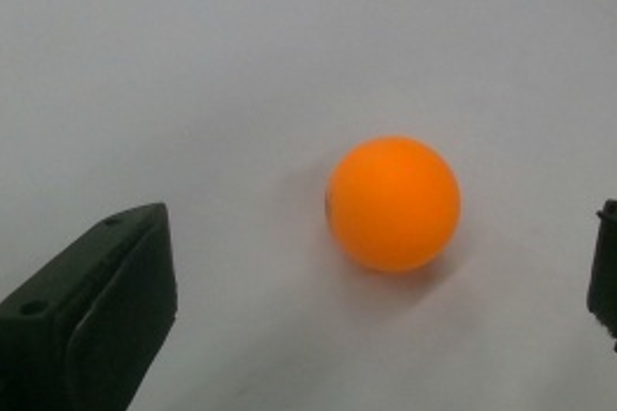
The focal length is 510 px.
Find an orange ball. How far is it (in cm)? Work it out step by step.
Pixel: (393, 204)
Endpoints: (344, 253), (440, 157)
Apparent size = √((440 - 344)² + (253 - 157)²) = 136 px
Real size ≈ 3.9 cm
Depth = focal length × real size / apparent size = 510 × 3.9 / 136 = 14.6 cm
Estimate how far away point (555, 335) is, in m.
0.157
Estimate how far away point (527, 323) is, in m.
0.159
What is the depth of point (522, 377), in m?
0.149
